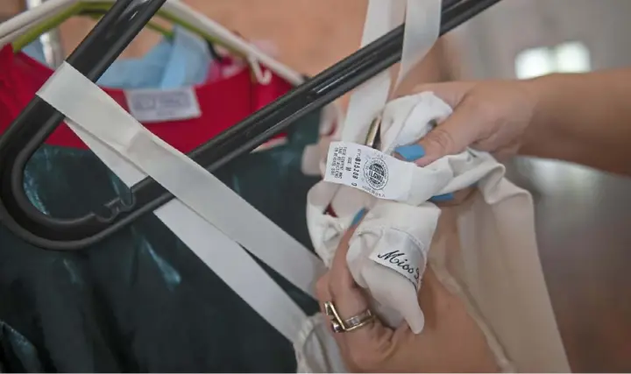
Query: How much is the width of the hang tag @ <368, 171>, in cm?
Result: 2.1 cm
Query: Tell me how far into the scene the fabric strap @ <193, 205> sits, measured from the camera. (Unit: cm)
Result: 47.3 cm
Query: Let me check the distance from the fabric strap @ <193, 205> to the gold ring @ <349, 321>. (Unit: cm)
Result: 10.2 cm
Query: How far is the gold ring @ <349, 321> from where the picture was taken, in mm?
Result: 452 mm
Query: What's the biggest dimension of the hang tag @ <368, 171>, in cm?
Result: 4.2 cm
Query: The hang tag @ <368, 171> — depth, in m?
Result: 0.428 m
